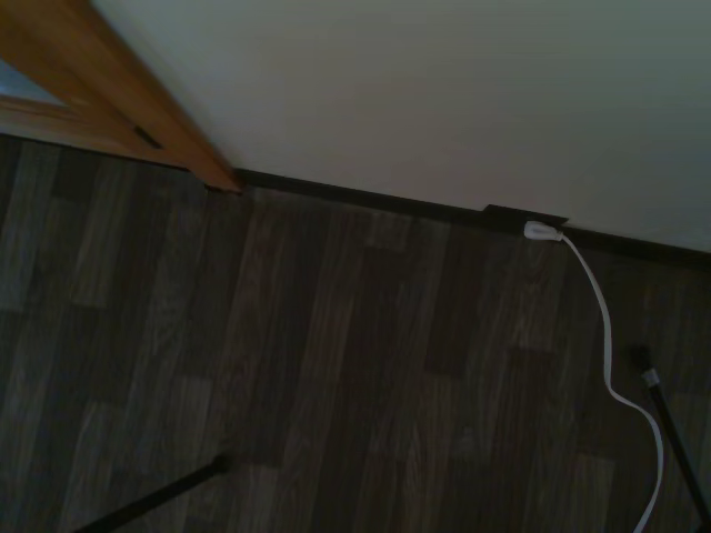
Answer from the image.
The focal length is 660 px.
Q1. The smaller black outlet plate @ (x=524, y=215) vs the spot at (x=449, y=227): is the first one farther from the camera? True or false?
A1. False

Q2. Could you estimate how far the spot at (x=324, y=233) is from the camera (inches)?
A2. 47.4 inches

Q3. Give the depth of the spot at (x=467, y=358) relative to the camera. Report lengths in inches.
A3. 47.3 inches

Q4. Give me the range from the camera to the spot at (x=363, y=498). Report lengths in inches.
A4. 47.1 inches

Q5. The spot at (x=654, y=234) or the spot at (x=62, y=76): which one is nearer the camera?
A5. The spot at (x=62, y=76)

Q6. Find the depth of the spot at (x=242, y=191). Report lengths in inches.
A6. 47.1 inches

